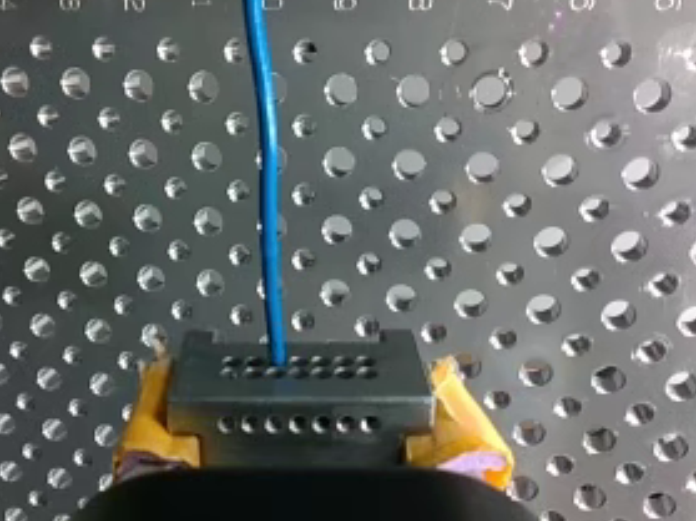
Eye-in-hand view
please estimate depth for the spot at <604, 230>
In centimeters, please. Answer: 21.2
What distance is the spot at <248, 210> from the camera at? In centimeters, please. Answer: 22.5
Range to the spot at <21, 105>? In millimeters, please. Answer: 225
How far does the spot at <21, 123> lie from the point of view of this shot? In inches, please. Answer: 8.9
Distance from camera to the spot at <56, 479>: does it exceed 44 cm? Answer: nope
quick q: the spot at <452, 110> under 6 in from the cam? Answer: nope
